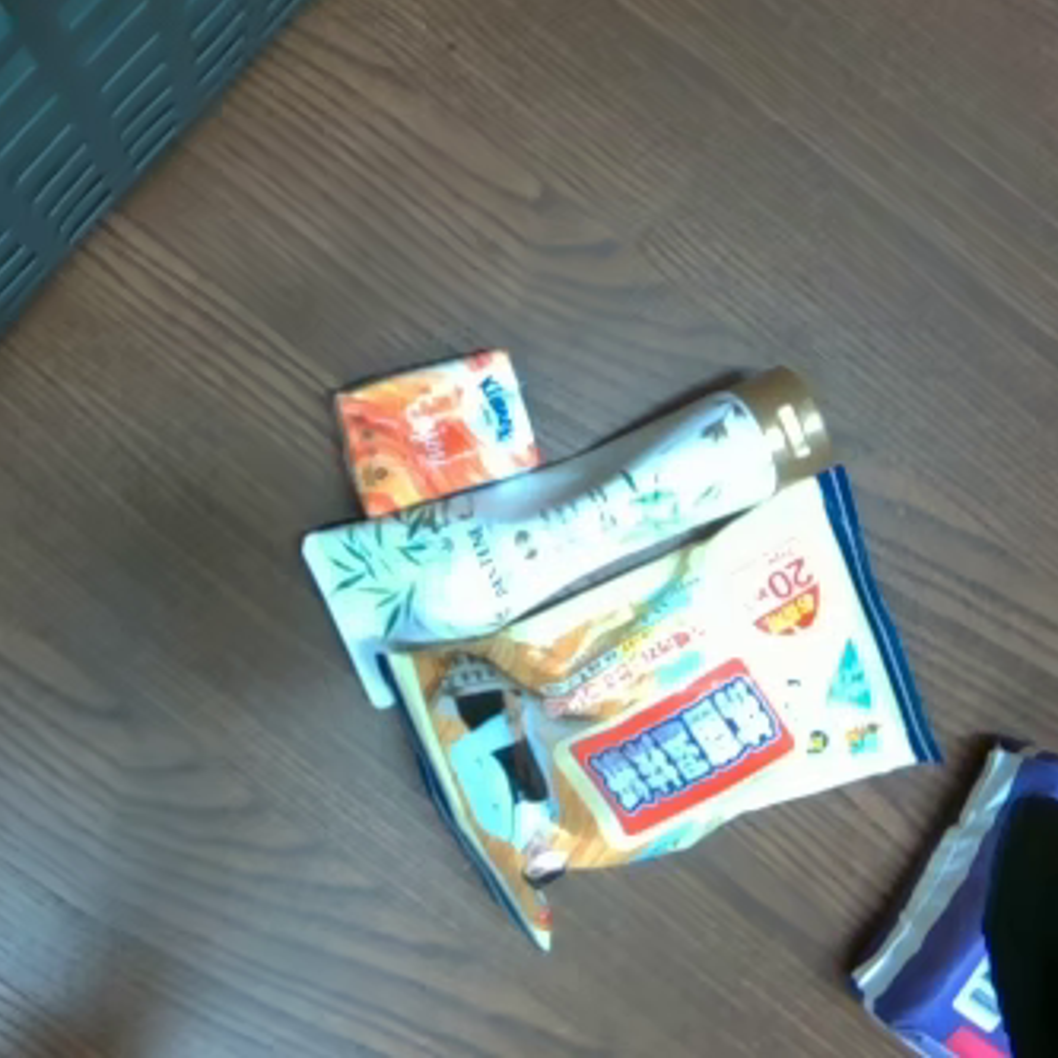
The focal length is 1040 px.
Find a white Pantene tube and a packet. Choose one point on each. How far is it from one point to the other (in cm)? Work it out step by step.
White Pantene tube: at (430, 570), depth ≈ 41.2 cm
Packet: at (697, 694), depth ≈ 41.7 cm
Gap across the image ≈ 11.9 cm
Depth gap = 41.7 - 41.2 = 0.5 cm
Distance = √(gap across the image² + depth gap²) = √(11.9² + 0.5²) = 11.9 cm
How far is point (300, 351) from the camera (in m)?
0.441
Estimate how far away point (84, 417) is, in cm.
43.2
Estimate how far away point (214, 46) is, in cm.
36.8
